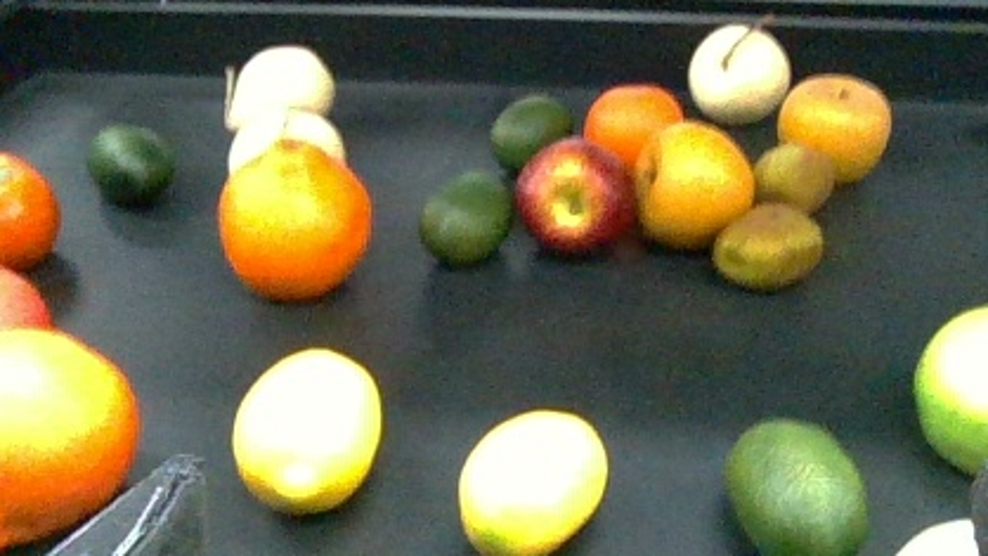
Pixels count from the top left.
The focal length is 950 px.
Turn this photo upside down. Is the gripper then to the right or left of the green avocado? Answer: Right
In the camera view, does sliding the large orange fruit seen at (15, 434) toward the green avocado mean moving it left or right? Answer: Right
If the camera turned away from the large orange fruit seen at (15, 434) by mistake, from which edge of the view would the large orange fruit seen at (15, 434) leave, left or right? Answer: Left
